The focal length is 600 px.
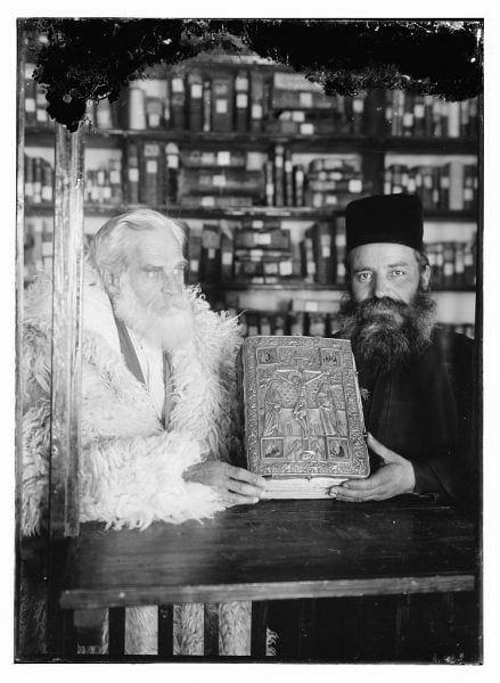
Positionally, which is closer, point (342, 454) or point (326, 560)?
point (326, 560)

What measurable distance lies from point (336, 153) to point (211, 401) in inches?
70.1

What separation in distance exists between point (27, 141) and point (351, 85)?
1.51 m

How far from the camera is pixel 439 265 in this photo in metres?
2.77

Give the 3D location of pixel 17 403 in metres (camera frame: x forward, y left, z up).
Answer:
(1.36, 0.52, -0.14)

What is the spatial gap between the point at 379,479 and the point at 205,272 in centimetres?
157

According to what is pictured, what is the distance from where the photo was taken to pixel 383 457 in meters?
1.42

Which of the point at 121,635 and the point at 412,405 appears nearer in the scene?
the point at 121,635

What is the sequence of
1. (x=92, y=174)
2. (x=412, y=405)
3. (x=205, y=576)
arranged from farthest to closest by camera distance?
(x=92, y=174)
(x=412, y=405)
(x=205, y=576)

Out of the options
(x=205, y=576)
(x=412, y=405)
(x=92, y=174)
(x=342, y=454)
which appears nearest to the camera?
(x=205, y=576)

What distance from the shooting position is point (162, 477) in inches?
49.9

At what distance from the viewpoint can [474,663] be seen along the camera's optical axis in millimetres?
1371

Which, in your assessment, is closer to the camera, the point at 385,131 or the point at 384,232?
the point at 384,232

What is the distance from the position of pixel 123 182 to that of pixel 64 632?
183cm

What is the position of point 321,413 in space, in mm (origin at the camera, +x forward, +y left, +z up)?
(1396, -166, -167)

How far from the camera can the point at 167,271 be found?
5.06 feet

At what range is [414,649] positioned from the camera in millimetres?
1354

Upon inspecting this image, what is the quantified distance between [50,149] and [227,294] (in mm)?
989

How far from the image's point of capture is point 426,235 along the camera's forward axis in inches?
111

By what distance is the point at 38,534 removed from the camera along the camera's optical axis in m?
1.32

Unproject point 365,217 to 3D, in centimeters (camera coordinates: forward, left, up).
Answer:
(185, -35, 38)

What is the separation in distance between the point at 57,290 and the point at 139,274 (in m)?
0.36

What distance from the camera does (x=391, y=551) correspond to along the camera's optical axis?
1.15 metres
